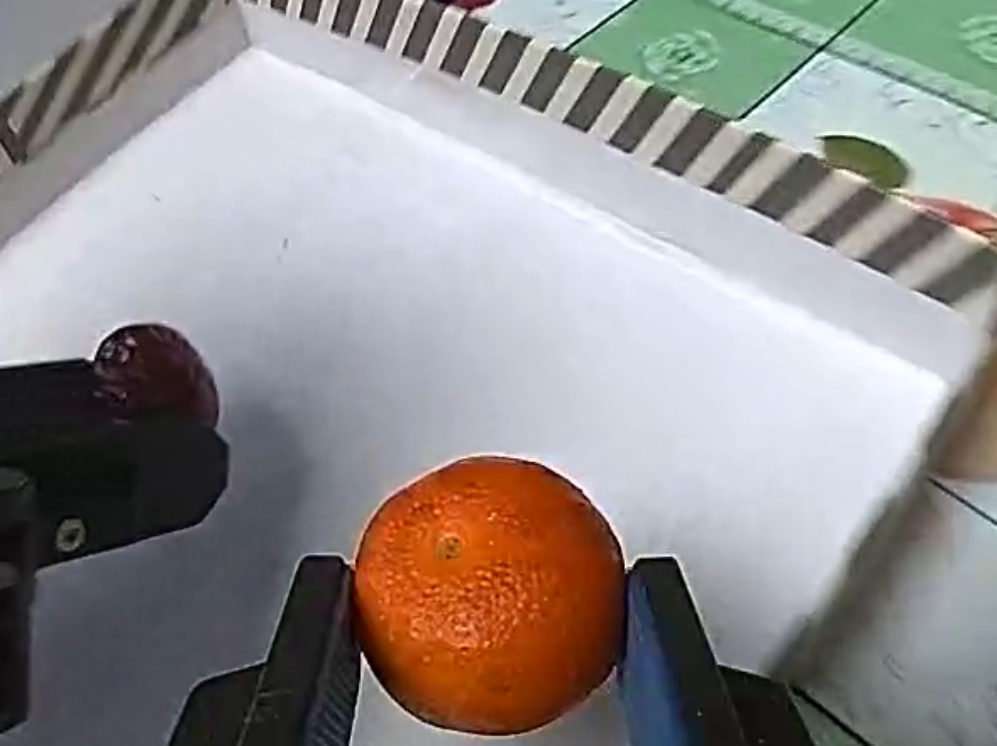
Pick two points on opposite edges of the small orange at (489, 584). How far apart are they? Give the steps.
True span: about 3.3 cm
Edge pixels: (489, 457), (489, 733)
Span in the image = 733 - 457 = 276 px
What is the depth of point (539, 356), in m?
0.210
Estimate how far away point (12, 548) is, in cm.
11.5
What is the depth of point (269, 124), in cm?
27.5
